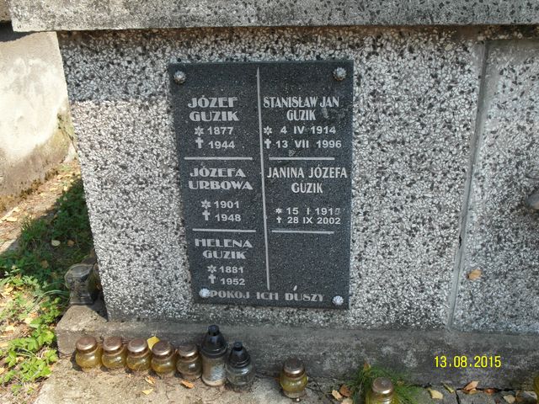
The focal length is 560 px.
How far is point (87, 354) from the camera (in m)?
1.488
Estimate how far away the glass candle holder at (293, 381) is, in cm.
143.2
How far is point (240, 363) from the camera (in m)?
1.426
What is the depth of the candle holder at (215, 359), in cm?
147.3
